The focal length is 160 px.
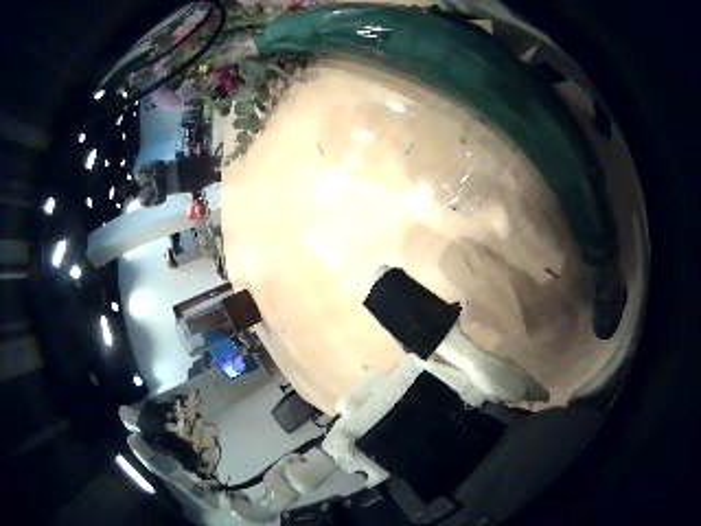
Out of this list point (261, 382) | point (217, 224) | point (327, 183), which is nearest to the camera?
point (327, 183)

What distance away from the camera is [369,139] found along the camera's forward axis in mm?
84

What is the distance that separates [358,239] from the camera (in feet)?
0.378

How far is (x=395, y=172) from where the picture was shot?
0.269 ft

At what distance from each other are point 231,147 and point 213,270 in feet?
15.805

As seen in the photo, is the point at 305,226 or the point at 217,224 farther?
the point at 217,224

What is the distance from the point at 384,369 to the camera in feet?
0.471

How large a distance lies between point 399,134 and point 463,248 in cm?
6.8

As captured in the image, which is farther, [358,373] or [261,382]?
[261,382]

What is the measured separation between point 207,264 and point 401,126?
17.077ft

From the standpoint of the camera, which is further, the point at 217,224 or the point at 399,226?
the point at 217,224

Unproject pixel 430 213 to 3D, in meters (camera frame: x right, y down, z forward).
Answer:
(0.043, -0.023, 0.078)

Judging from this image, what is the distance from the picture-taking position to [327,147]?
10.6 cm

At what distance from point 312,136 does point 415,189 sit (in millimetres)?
93

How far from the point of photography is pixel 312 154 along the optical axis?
0.385ft

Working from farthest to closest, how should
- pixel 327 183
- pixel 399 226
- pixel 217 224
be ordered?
pixel 217 224, pixel 327 183, pixel 399 226

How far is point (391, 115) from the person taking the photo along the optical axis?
70 mm

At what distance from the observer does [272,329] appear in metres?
0.404

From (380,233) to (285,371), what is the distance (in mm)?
724

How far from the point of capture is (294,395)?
173.2 centimetres

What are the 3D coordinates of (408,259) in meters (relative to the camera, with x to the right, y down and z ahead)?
(0.037, 0.000, 0.094)

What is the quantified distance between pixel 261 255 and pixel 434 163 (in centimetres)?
27.3

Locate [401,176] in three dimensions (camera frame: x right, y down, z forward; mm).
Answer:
(30, -44, 81)
